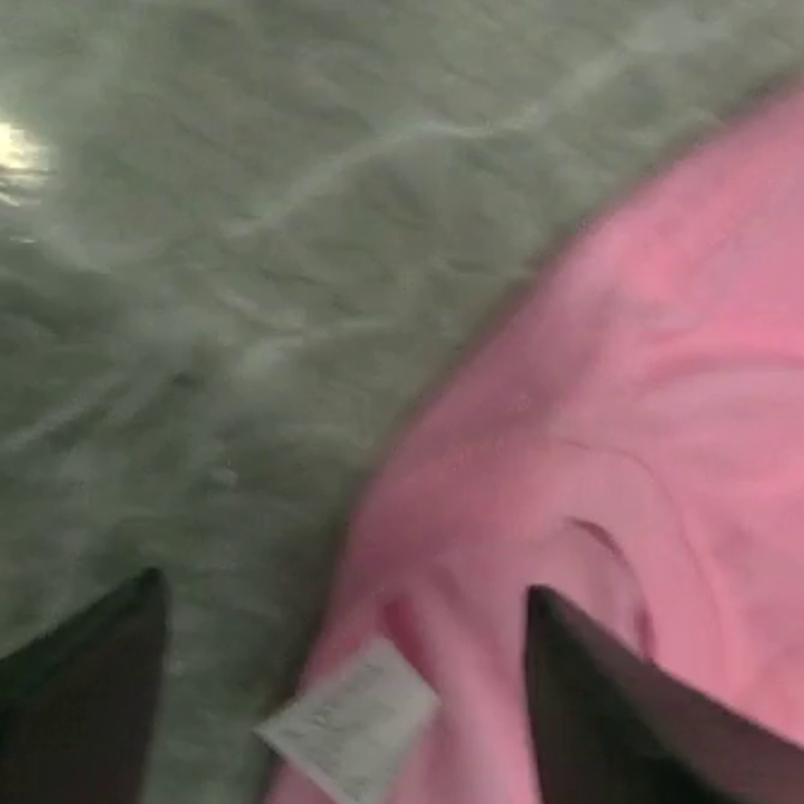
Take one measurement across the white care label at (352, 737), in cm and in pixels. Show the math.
Physical size: about 3.1 cm
Edges: (311, 779), (416, 674)
Size in the image = sqrt((416 - 311)^2 + (779 - 674)^2) = 148 px
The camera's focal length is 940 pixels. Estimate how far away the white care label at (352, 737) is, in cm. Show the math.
Distance from the camera = focal length * physical size / size in the image = 940 * 3.1 / 148 = 19.7 cm
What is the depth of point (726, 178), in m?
0.195
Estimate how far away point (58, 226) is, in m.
0.154
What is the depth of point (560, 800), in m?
0.119
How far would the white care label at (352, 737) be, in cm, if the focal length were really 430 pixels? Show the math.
Distance from the camera = focal length * physical size / size in the image = 430 * 3.1 / 148 = 9.0 cm
